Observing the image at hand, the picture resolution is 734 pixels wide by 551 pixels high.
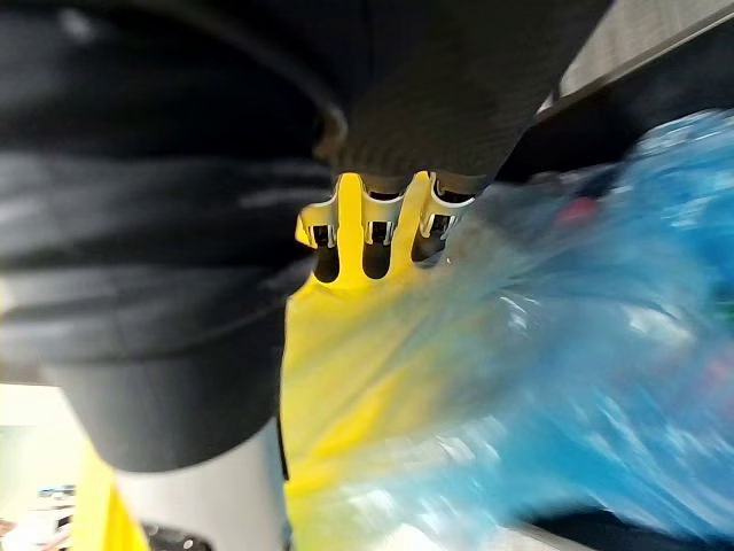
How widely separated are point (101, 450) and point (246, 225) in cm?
5.1

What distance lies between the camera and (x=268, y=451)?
7.6 cm

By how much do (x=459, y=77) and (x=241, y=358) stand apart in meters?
0.063

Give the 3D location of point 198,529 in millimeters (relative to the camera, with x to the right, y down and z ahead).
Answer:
(-30, 46, 66)

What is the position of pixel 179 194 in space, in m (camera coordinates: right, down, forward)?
(-0.024, -0.013, 0.047)

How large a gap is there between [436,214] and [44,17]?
0.119 meters

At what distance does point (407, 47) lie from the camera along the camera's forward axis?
52mm

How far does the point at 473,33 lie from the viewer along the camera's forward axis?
0.169ft

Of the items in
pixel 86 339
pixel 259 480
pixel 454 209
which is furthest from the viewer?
pixel 454 209

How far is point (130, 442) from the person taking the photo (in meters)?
0.062

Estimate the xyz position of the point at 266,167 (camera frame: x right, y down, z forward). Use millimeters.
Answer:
(-14, -19, 53)

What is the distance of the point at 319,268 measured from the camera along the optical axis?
0.153 meters

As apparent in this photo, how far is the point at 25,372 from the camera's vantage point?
0.218 meters

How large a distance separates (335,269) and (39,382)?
216 millimetres

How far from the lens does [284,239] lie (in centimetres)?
6.3

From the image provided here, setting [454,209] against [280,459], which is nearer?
[280,459]

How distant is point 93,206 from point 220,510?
0.194 feet

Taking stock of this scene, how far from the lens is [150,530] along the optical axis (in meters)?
0.066

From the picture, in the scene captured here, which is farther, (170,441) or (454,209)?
(454,209)

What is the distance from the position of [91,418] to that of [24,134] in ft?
0.154

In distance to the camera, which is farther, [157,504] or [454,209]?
[454,209]

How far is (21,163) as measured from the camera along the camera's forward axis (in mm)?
41

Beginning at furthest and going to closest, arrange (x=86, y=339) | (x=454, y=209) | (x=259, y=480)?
(x=454, y=209), (x=259, y=480), (x=86, y=339)
